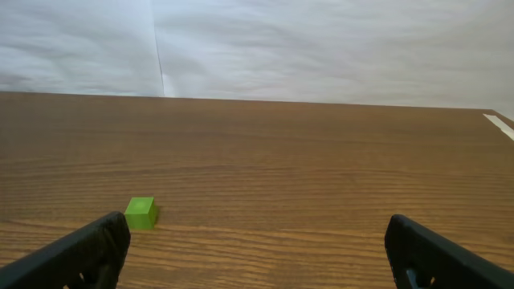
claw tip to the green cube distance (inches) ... 9.4
